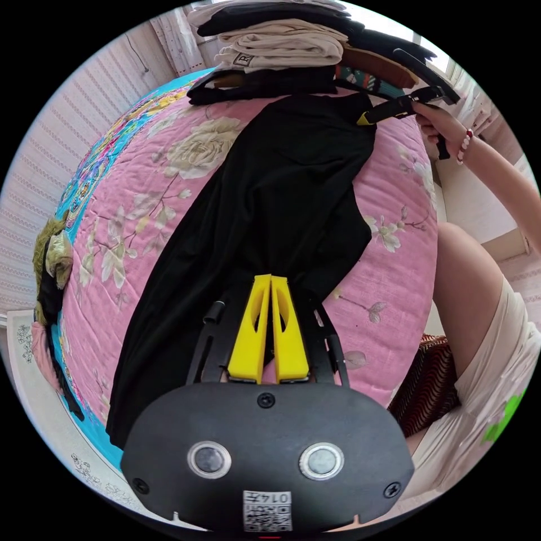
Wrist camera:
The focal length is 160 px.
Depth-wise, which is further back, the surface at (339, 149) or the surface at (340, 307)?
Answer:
The surface at (339, 149).
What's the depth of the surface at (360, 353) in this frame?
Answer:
163 mm.
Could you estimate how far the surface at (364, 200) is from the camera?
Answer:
196 mm.
